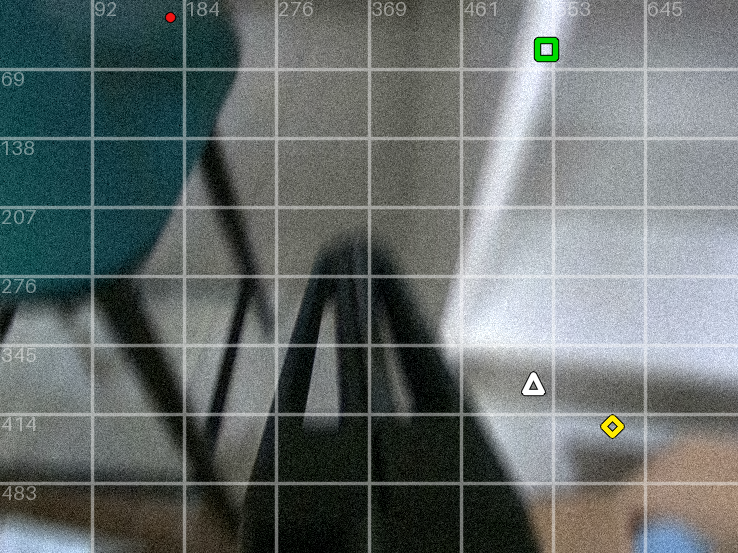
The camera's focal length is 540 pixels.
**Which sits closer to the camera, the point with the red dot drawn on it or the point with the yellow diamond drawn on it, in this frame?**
Out of the point with the red dot drawn on it and the point with the yellow diamond drawn on it, closest to the camera is the point with the red dot drawn on it.

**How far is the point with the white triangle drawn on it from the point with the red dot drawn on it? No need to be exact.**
The 3D distance between the point with the white triangle drawn on it and the point with the red dot drawn on it comes to 68 centimetres.

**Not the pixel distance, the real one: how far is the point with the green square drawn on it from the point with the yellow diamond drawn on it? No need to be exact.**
In the real scene, the point with the green square drawn on it and the point with the yellow diamond drawn on it are separated by 66 centimetres, point to point.

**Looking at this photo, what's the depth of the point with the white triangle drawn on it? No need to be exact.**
The point with the white triangle drawn on it has a depth from the camera of 83 centimetres.

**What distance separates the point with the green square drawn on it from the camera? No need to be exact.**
From the lens, the point with the green square drawn on it is about 27 centimetres away.

